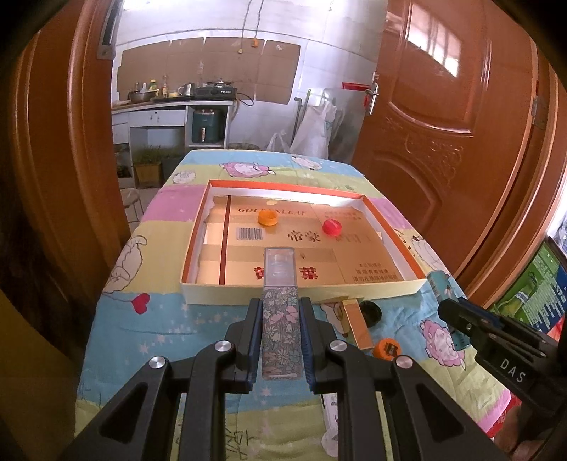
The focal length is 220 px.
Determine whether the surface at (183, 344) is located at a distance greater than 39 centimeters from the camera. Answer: no
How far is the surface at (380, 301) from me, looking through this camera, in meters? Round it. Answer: 0.24 meters
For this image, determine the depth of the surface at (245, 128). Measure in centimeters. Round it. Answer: 179 centimeters
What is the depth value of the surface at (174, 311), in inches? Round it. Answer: 8 inches
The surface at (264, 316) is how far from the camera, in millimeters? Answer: 110 millimeters
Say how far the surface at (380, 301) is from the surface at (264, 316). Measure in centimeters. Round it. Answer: 19 centimeters
